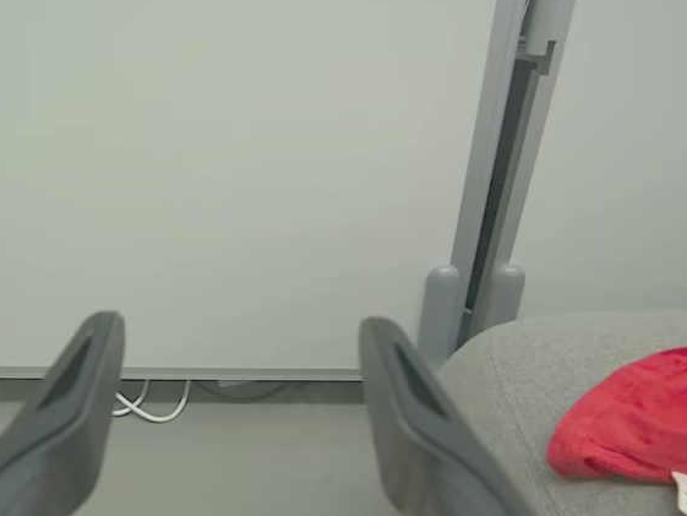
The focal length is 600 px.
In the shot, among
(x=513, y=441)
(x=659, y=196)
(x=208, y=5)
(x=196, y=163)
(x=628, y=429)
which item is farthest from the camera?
(x=659, y=196)

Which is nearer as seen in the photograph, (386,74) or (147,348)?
(386,74)

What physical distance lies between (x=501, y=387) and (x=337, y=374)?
0.437 m

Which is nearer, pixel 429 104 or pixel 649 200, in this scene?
pixel 429 104

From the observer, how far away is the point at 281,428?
2.727 ft

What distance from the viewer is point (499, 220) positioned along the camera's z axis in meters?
0.758

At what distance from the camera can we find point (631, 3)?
0.653 m

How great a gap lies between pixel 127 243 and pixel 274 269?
185 mm

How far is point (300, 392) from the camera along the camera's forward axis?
903 millimetres

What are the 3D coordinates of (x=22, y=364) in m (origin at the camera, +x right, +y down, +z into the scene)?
(-0.446, 0.147, 0.771)

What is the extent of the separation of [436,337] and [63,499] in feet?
2.510

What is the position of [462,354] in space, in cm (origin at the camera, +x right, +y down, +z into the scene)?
(9.4, 7.9, 50.0)

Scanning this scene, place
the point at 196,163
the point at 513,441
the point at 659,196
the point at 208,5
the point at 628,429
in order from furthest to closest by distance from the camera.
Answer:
the point at 659,196 > the point at 196,163 > the point at 208,5 > the point at 513,441 > the point at 628,429

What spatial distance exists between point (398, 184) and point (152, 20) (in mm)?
321

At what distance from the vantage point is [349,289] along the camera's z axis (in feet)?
2.547

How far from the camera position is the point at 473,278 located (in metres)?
0.815

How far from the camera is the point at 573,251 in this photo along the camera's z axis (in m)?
0.789

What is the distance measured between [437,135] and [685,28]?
0.853 feet

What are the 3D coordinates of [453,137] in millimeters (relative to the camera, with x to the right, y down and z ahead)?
(118, -132, 700)

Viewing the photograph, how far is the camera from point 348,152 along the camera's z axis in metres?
0.692

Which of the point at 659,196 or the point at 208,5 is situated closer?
the point at 208,5

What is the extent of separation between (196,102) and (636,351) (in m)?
0.473

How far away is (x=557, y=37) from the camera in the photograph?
0.664 metres
